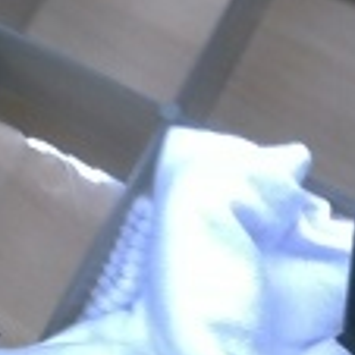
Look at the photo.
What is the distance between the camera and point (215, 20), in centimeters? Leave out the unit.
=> 19.5
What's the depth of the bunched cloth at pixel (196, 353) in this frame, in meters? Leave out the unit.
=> 0.097
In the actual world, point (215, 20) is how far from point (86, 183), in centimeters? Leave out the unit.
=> 5.9
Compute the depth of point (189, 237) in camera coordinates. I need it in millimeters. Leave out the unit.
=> 107
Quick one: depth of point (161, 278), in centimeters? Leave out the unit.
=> 10.4
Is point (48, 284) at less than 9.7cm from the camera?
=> no
